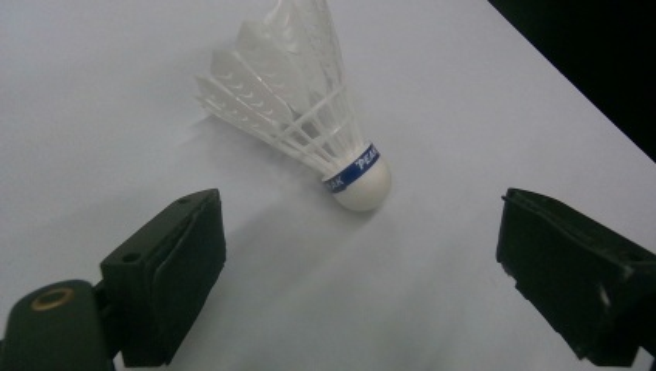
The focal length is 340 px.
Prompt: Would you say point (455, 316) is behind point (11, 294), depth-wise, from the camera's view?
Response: Yes

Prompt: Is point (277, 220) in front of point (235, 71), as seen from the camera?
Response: No

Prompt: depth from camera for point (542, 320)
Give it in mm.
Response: About 159 mm

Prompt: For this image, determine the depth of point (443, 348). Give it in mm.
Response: About 136 mm

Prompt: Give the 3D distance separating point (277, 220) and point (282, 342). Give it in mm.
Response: About 45 mm

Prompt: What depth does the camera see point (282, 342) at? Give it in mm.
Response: About 117 mm

